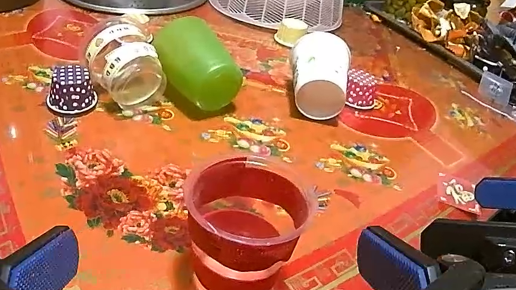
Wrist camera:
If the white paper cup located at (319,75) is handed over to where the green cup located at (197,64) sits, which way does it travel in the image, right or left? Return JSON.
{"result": "left"}
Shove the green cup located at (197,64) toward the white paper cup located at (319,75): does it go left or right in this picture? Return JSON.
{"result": "right"}
